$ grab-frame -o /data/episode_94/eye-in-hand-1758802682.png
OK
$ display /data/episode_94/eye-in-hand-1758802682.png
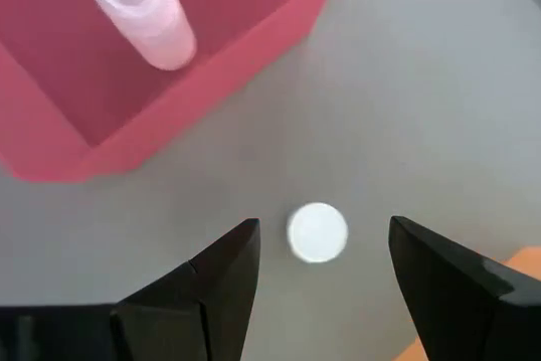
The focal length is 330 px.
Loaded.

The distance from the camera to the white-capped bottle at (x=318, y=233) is 8.0 in.
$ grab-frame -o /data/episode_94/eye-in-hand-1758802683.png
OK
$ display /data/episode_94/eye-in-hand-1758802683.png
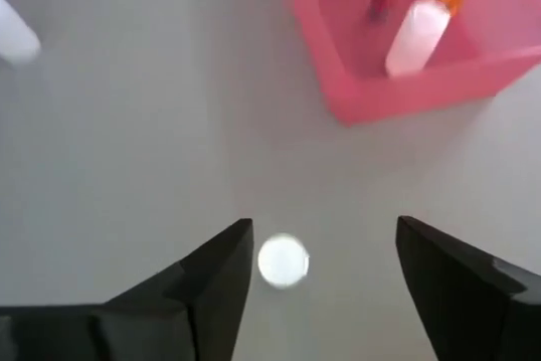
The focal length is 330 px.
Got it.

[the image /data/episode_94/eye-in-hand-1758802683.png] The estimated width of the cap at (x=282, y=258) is 1.1 in.
